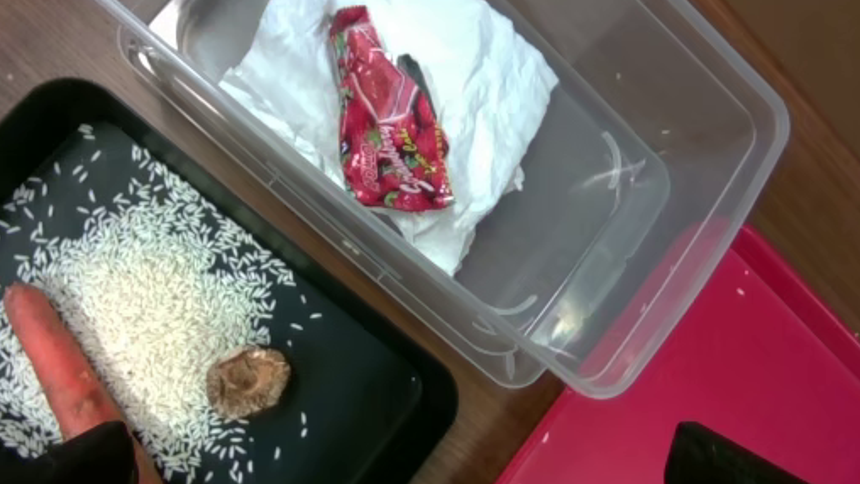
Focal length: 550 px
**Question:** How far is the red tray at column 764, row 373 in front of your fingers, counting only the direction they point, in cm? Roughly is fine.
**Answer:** 25 cm

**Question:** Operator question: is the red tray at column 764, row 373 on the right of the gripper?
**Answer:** yes

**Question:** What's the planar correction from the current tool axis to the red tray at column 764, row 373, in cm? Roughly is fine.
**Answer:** right: 26 cm and down: 18 cm

